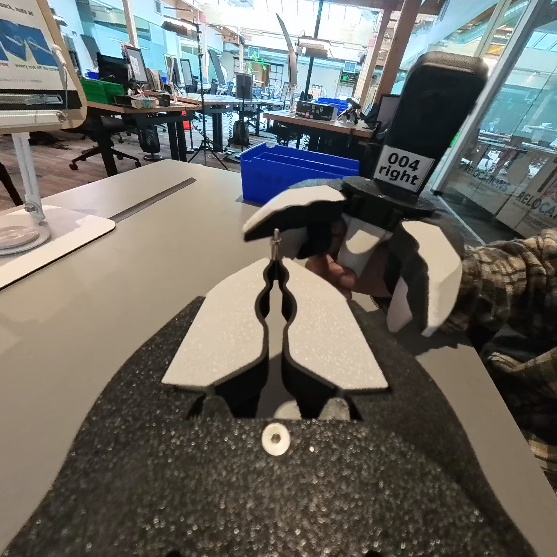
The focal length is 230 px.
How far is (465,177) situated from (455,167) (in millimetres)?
342

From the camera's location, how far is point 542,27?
8.087 ft

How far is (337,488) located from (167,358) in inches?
2.11

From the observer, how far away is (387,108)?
7.382ft

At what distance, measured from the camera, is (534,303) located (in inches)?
12.14

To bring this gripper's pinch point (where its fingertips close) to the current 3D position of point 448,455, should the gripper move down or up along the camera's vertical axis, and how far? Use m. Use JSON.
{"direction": "down", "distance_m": 0.048}

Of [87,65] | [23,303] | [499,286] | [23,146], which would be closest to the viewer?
[23,303]

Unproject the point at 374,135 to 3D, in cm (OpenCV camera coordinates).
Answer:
(64.5, -96.2, 157.7)

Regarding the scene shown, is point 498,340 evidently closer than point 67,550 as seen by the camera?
No

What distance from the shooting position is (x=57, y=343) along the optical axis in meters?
0.232

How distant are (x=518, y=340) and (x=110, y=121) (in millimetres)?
3043

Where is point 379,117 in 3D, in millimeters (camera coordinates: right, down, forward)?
(997, -1585, 2298)

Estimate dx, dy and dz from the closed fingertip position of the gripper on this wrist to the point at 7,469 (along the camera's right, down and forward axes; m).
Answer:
(-0.182, 0.138, 0.014)

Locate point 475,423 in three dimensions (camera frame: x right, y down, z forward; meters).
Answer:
(0.188, 0.139, 0.224)

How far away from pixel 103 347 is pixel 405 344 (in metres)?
0.338

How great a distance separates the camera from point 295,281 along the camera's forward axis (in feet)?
0.348

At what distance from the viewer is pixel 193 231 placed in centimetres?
43.6

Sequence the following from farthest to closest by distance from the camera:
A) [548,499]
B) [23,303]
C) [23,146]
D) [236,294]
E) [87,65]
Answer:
1. [87,65]
2. [23,146]
3. [23,303]
4. [548,499]
5. [236,294]

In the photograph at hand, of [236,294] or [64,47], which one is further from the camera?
[64,47]

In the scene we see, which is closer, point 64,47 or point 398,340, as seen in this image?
point 398,340

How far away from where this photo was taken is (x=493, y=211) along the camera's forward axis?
270.7cm

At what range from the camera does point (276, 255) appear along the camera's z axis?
14.0 centimetres

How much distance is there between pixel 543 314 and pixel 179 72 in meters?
4.673

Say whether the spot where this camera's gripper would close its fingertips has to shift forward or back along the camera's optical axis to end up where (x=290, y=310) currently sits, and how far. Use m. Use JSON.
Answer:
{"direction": "back", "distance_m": 0.047}

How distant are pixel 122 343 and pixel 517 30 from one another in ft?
15.644

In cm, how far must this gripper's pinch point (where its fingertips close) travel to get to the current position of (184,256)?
27.3

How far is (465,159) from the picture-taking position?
3343mm
